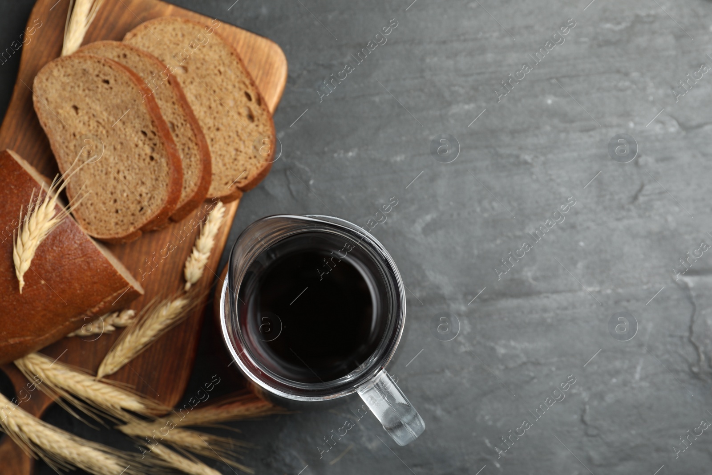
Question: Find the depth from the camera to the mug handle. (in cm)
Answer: The mug handle is at a depth of 32.4cm.

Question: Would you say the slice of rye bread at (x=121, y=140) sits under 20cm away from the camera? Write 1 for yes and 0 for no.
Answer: 0

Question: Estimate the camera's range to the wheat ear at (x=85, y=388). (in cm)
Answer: From the lens, the wheat ear at (x=85, y=388) is about 40.8cm away.

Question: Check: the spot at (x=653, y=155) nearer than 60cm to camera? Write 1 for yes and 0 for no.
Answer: 1

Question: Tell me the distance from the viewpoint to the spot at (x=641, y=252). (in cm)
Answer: The z-distance from the camera to the spot at (x=641, y=252) is 46.7cm.

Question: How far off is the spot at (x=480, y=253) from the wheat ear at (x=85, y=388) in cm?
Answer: Between the wheat ear at (x=85, y=388) and the spot at (x=480, y=253), the distance is 27.7cm.

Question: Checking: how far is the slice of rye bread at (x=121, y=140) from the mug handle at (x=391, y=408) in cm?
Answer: As the crow flies, the slice of rye bread at (x=121, y=140) to the mug handle at (x=391, y=408) is 24.6cm.

